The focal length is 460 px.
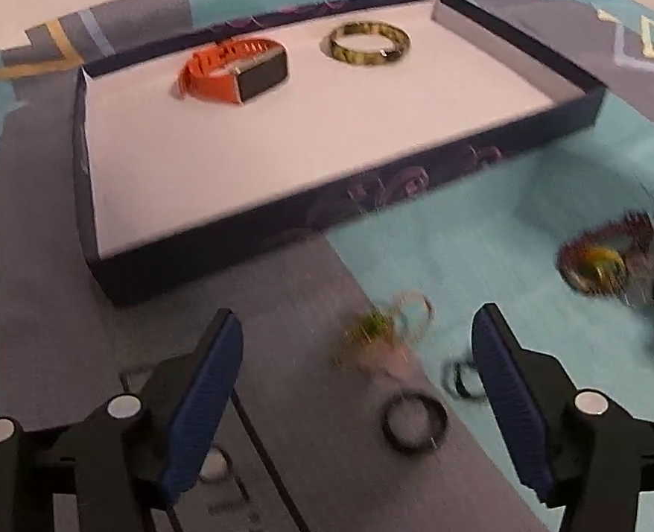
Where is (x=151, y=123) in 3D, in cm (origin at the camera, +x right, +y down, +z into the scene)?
(-10.9, -8.4, 25.6)

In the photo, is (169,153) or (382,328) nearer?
(382,328)

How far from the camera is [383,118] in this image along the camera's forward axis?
25.4 cm

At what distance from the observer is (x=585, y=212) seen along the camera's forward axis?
0.207 m

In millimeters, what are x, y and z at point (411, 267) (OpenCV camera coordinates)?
(36, 1, 192)

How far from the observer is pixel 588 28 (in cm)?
35.3

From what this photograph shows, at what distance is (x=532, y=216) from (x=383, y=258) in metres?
0.079

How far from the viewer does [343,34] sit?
322mm

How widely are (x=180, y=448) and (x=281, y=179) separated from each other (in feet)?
0.545

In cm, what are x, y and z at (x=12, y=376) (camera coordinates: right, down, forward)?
(-13.1, 5.1, 15.5)

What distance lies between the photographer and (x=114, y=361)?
164 millimetres

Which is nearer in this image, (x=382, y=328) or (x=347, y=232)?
(x=382, y=328)

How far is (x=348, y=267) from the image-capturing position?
192 mm

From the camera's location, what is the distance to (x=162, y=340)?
0.171 m

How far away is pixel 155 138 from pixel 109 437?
212mm

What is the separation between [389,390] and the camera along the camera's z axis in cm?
15.8

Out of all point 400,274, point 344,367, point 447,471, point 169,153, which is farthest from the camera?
point 169,153

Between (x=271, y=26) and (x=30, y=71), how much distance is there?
0.688ft

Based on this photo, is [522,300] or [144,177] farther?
[144,177]

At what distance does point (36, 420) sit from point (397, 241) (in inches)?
6.72

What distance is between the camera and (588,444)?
0.066 m

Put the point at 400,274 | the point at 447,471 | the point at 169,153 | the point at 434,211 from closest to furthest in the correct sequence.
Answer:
the point at 447,471, the point at 400,274, the point at 434,211, the point at 169,153

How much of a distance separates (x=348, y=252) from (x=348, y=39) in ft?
0.682
